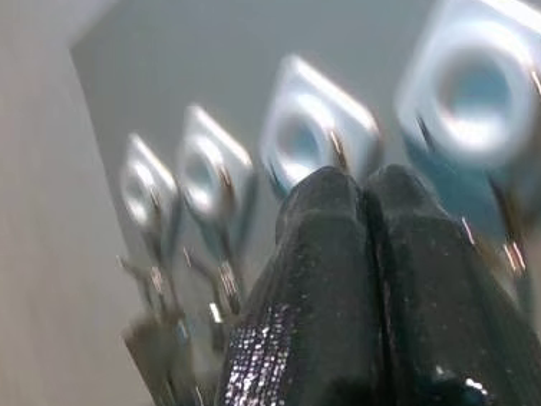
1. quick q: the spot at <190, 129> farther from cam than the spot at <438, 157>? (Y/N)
Y
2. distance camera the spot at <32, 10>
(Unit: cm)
35.8cm
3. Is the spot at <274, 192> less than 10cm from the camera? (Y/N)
N
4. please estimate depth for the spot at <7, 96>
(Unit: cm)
44.4cm
